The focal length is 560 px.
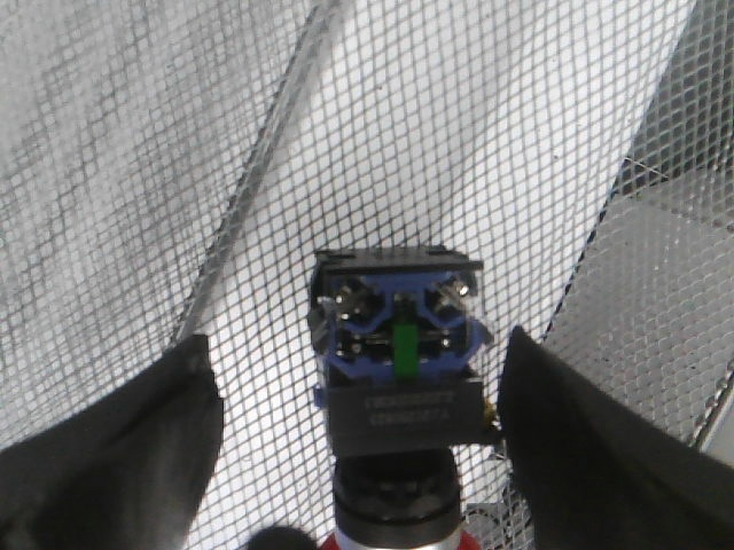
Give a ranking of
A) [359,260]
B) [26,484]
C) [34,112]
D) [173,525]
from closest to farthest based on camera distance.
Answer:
[26,484], [173,525], [359,260], [34,112]

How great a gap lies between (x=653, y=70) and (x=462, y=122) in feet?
0.26

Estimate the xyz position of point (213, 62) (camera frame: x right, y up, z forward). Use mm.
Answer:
(-58, 70, 212)

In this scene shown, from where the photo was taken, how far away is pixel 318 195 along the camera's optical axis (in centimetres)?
22.1

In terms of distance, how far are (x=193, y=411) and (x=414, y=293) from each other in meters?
0.04

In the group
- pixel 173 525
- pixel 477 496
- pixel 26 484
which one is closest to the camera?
pixel 26 484

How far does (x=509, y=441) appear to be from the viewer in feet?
0.36

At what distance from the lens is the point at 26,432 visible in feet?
0.73

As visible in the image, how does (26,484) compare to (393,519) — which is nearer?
(26,484)

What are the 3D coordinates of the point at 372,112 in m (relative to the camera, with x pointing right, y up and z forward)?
(0.002, 0.053, 0.219)

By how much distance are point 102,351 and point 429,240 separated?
0.443ft

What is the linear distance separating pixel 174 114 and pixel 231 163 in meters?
0.03

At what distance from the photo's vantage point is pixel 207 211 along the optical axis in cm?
21.8

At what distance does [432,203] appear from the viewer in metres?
0.22

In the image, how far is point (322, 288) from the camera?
0.11 metres

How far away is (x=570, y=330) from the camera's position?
0.802 ft

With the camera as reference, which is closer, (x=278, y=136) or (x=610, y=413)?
(x=610, y=413)

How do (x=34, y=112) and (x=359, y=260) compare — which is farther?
(x=34, y=112)

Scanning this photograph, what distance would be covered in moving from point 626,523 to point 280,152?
0.17 meters

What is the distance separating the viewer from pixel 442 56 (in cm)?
21.8

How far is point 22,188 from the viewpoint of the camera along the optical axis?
20.9cm

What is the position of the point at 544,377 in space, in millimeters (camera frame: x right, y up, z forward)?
(30, -22, 98)
